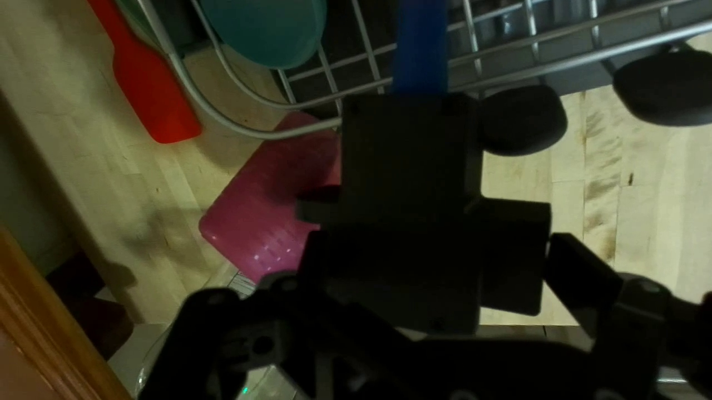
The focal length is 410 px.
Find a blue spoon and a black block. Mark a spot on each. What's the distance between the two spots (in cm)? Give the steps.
Blue spoon: at (420, 46), depth: about 16.6 cm
Black block: at (408, 161), depth: about 14.6 cm
Difference in the image plane: about 4.9 cm
Depth difference = 16.6 - 14.6 = 2.0 cm
Total distance = sqrt(difference in the image plane^2 + depth difference^2) = sqrt(4.9^2 + 2.0^2) = 5.3 cm
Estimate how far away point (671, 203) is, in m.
0.305
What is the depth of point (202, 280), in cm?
46.8
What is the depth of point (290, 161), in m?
0.216
